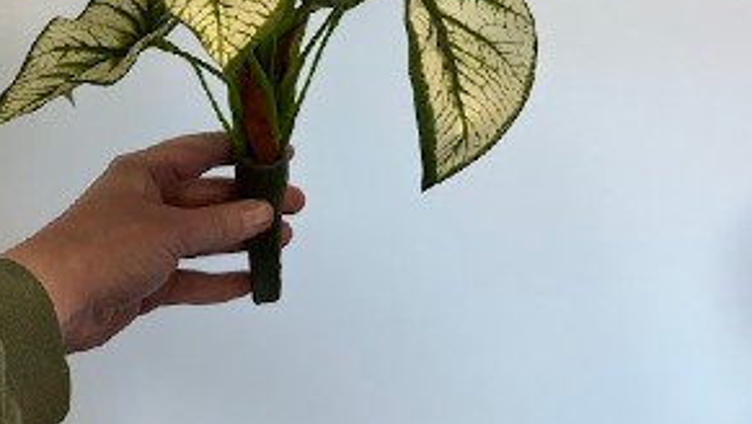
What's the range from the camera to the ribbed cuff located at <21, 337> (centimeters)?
104 cm
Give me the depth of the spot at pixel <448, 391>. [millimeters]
1460 mm
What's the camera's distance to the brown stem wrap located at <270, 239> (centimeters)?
112 cm
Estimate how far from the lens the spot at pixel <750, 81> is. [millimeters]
1322 mm
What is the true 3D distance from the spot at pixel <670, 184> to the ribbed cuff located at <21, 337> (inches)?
20 in
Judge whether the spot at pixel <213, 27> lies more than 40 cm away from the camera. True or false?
true
